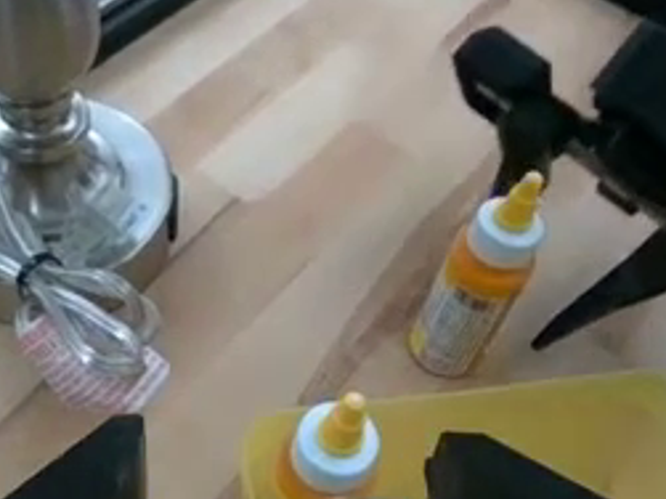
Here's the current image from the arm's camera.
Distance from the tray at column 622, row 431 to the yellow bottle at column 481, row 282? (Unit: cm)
In the real scene, the yellow bottle at column 481, row 282 and the tray at column 622, row 431 are separated by 9.0cm, point to point.
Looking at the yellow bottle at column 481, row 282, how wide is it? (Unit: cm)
Measured across, the yellow bottle at column 481, row 282 comes to 3.2cm.
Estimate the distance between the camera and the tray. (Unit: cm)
Along the camera's viewing axis, the tray is 36.5cm out.
